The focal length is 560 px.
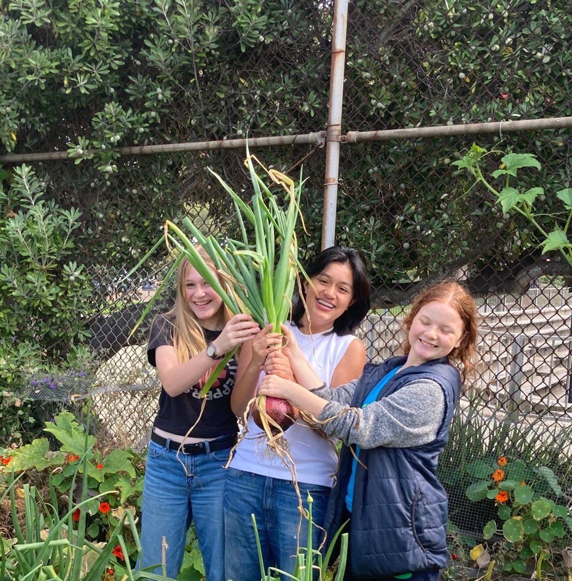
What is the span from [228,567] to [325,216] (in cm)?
160

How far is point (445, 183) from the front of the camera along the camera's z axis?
2.79m

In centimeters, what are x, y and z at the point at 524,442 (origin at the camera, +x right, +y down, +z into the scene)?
(117, 74, 273)

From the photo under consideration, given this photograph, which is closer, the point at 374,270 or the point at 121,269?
the point at 374,270

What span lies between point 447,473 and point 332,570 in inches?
29.2

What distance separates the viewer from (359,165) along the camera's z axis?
2.95 m

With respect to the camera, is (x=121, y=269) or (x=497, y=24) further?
(x=121, y=269)

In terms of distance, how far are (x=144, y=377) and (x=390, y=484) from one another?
2.36 meters

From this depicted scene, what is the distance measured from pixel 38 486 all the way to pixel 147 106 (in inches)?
93.7

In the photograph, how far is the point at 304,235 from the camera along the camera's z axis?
306 centimetres

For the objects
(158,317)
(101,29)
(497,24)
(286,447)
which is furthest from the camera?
(101,29)

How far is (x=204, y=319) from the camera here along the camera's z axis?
86.4 inches

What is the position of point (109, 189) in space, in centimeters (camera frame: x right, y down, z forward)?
(-116, -67, 368)

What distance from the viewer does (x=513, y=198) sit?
238 centimetres

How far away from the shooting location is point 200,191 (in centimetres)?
343

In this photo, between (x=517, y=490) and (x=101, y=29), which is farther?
(x=101, y=29)

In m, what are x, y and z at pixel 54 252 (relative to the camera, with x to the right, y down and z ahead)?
(-1.51, -0.25, 3.65)

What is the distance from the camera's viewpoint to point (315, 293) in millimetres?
2059

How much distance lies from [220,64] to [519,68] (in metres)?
1.62

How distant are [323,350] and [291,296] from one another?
0.24 meters

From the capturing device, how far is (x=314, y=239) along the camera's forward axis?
3.06 m

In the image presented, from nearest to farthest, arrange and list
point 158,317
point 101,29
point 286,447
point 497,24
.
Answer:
point 286,447 → point 158,317 → point 497,24 → point 101,29

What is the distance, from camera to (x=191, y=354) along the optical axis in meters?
2.09
